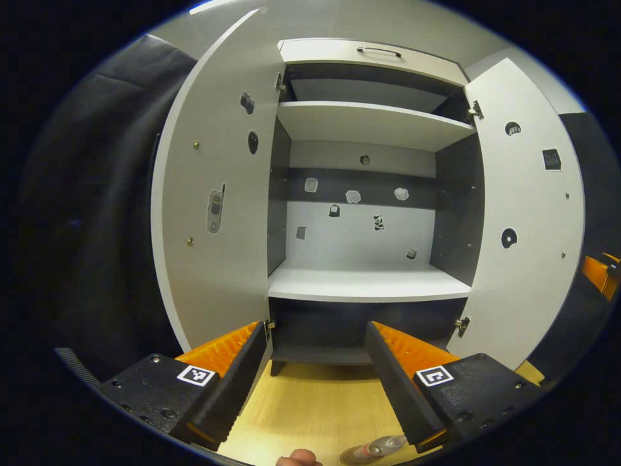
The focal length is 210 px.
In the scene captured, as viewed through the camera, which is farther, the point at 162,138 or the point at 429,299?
the point at 429,299

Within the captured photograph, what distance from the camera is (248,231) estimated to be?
31.1 centimetres

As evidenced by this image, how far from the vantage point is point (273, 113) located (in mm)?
369

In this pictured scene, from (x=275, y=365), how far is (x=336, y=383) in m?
0.187

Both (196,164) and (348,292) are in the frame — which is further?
(348,292)

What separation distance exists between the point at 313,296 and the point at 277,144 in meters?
0.420

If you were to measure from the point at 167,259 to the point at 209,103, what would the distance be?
0.176 metres

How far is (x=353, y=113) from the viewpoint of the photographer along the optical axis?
41.5 centimetres

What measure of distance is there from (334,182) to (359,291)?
1.348ft

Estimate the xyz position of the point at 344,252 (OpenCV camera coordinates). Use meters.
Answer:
(0.112, 0.072, 0.674)

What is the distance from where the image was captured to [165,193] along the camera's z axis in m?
0.130

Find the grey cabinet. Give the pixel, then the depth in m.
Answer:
[367,285], 0.452 m

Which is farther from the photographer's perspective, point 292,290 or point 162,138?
point 292,290

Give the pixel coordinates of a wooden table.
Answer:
(319, 402)

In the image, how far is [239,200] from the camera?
0.271 metres

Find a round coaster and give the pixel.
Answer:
(354,457)

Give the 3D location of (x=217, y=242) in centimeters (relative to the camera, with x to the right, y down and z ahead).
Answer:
(-10.6, 1.2, 21.9)

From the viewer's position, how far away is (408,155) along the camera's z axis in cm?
61.9

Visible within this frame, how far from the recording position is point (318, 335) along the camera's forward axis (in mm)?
506

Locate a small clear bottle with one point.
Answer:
(380,447)

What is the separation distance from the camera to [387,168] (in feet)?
2.077
